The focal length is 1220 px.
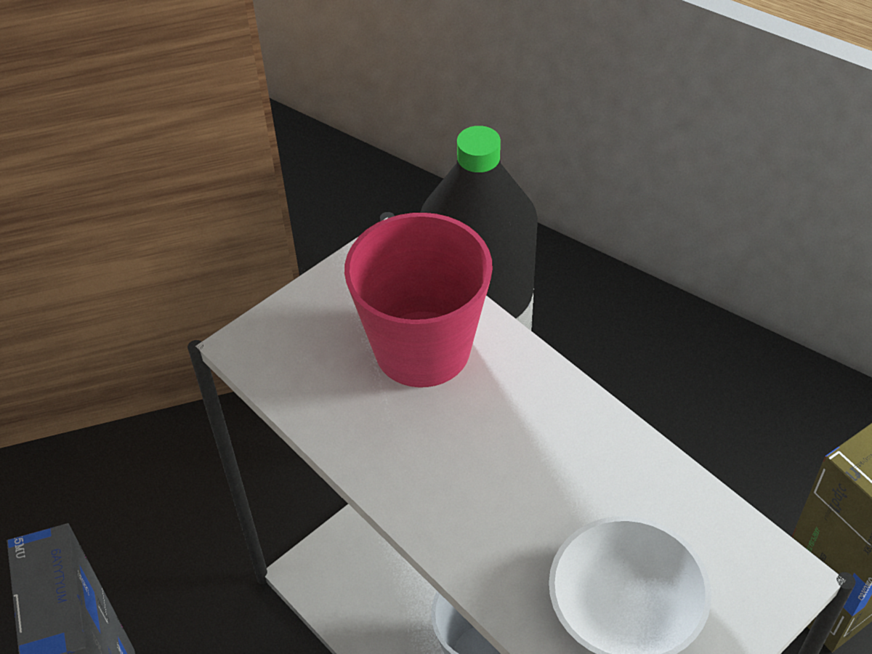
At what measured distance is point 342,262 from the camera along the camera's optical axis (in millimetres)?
785

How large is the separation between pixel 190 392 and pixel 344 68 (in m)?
0.38

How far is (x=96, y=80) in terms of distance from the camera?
0.81 m

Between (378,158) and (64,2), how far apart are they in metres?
0.55

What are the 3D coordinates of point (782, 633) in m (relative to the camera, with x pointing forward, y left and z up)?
(0.620, -0.176, -0.156)

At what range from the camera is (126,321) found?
3.255 feet

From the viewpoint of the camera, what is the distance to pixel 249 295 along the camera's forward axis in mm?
1010

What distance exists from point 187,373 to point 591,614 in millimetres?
540

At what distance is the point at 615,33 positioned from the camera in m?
1.01

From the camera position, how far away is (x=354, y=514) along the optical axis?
100.7 centimetres

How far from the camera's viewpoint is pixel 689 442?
3.463 ft

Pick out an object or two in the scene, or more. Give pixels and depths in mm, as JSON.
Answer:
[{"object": "bowl", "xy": [630, 588], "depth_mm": 633}]

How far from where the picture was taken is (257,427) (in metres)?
1.08

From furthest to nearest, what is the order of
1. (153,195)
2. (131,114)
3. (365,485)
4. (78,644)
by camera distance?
1. (153,195)
2. (131,114)
3. (78,644)
4. (365,485)

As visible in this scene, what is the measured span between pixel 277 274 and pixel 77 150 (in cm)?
20.9

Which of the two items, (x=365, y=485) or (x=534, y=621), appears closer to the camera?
(x=534, y=621)

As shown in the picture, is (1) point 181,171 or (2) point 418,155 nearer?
(1) point 181,171

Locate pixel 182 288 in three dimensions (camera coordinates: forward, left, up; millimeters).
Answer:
(981, 204, 31)
